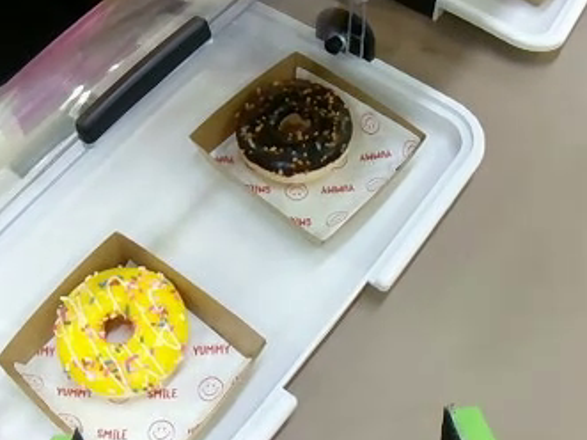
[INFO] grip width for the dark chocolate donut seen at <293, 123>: 9.3 centimeters
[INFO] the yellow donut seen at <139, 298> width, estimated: 9.0 centimeters
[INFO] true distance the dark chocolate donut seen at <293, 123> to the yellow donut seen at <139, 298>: 18.8 centimeters
